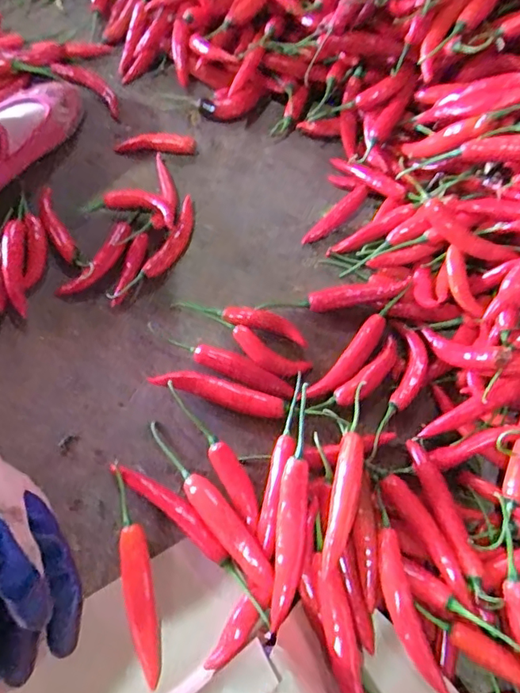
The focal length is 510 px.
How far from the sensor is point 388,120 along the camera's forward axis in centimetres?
58.4

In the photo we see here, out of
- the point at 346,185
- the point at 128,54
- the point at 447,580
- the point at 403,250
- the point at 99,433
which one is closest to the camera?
the point at 447,580

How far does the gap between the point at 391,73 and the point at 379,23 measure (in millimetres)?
54

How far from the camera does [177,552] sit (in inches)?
18.25

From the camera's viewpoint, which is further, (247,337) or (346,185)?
(346,185)

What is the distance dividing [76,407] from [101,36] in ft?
1.78

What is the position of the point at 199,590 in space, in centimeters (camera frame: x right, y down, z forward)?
(-5.2, 20.9, 45.1)

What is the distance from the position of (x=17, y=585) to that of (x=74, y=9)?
76.2 cm

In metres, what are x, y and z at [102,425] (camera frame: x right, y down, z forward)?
(-0.153, 0.076, 0.499)

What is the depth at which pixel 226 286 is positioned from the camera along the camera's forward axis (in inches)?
21.82

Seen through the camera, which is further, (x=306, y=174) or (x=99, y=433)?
(x=306, y=174)

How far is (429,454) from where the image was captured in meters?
0.49

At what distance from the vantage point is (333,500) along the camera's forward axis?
451 mm

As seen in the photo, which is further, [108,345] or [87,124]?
[87,124]

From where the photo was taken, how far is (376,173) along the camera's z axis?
595mm

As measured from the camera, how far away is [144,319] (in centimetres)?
53.2

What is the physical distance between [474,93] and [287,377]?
1.092ft

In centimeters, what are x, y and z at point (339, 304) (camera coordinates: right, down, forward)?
(8.5, -4.5, 54.9)

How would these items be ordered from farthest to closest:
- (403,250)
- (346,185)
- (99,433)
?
1. (346,185)
2. (403,250)
3. (99,433)

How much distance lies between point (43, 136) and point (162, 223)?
0.640ft

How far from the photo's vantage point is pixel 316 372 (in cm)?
54.0

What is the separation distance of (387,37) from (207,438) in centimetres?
46.0

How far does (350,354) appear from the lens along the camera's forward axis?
0.53 meters
